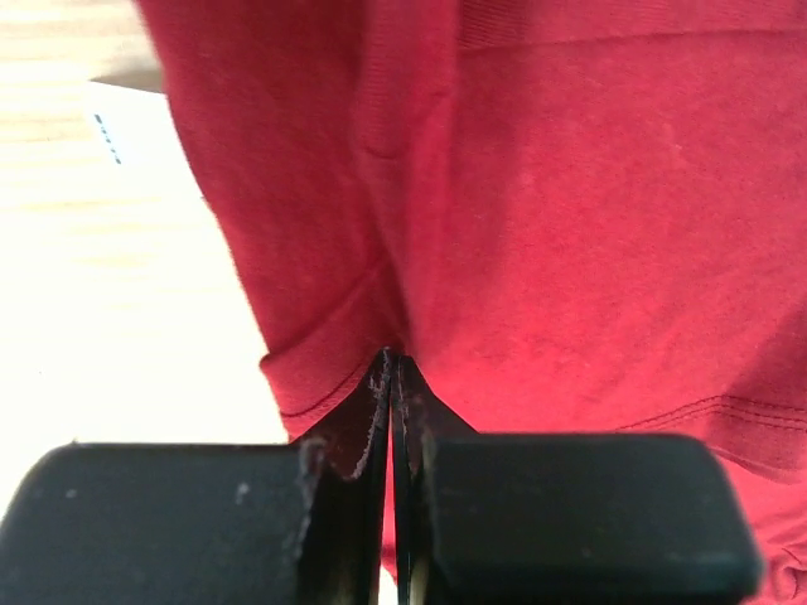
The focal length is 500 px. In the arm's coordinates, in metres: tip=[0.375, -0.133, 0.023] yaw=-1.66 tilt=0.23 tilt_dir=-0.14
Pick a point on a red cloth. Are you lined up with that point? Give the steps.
Red cloth: at (545, 195)
Where the gripper would land: (393, 343)
Error right in the picture ~ 0.038 m
Error up in the picture ~ 0.053 m
Picture right, in the arm's axes = (cos(yaw), sin(yaw)) = (cos(-1.66), sin(-1.66)) = (-0.089, -0.996)
Picture up, in the arm's axes = (-sin(yaw), cos(yaw)) = (0.996, -0.089)
Move = error right * picture right + error up * picture up = 0.038 * (-0.089, -0.996) + 0.053 * (0.996, -0.089) = (0.049, -0.043) m
Target = tip + move = (0.375, -0.133) + (0.049, -0.043) = (0.424, -0.176) m
Distance to move = sqrt(0.049**2 + (-0.043)**2) = 0.065 m
Lined up (within 0.02 m)? 0.065 >= 0.02, so no
